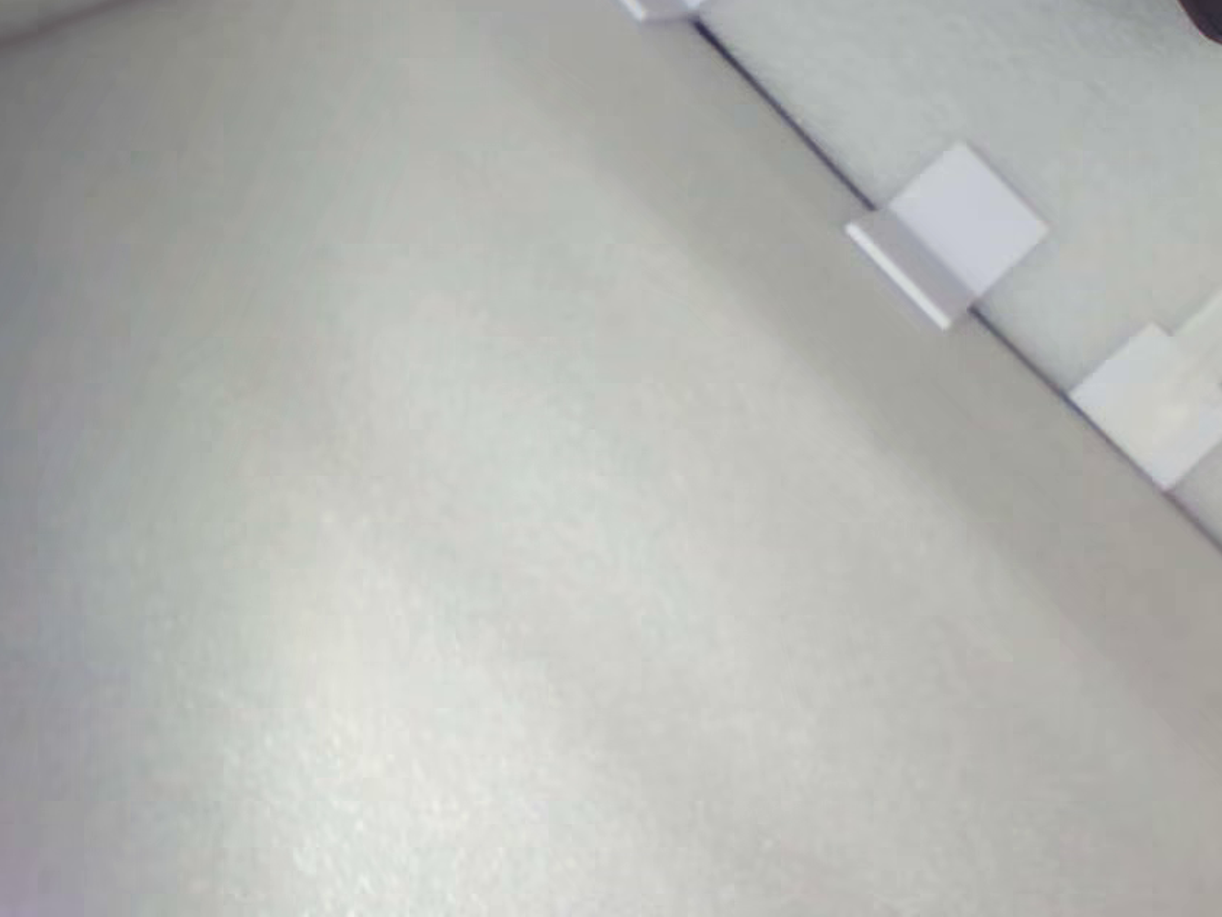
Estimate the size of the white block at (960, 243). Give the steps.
True span ≈ 7.6 cm
Edges: (907, 187), (996, 281)
Apparent span = √((996 − 907)² + (281 − 187)²) = 129 px
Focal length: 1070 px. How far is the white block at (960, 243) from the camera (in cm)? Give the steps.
Depth = focal length × true span / apparent span = 1070 × 7.6 / 129 = 63.0 cm
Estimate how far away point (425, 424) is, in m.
0.420
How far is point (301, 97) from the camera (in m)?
0.477
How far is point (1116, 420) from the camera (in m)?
0.613
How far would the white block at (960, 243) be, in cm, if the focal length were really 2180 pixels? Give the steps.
Depth = focal length × true span / apparent span = 2180 × 7.6 / 129 = 128.4 cm
